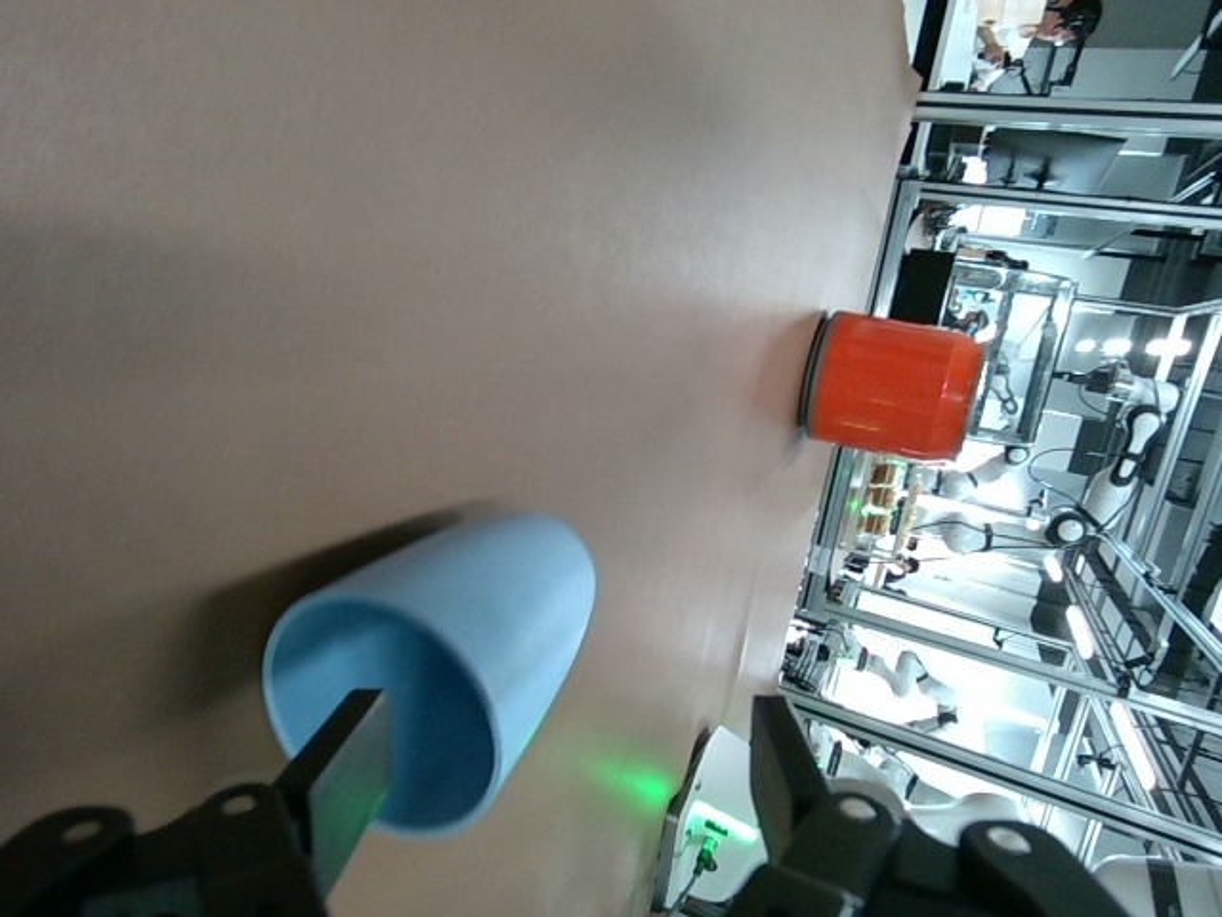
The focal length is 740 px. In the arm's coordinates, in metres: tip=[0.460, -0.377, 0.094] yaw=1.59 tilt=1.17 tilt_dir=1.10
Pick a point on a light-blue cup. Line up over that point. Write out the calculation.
Light-blue cup: at (468, 619)
Spot straight below the gripper: (235, 612)
Gap right in the picture ≈ 0.029 m
Gap up in the picture ≈ -0.005 m
Picture right, in the arm's axes = (cos(yaw), sin(yaw)) = (cos(1.59), sin(1.59)) = (-0.019, 1.000)
Picture up, in the arm's axes = (-sin(yaw), cos(yaw)) = (-1.000, -0.019)
Move = gap right × picture right + gap up × picture up = 0.029 × (-0.019, 1.000) + (-0.005) × (-1.000, -0.019) = (0.004, 0.029) m
New position = tip + move = (0.460, -0.377) + (0.004, 0.029) = (0.464, -0.348) m
Distance to move = √(0.004² + 0.029²) = 0.029 m
Lined up before the move (within 0.02 m)? 0.029 ≥ 0.02, so no
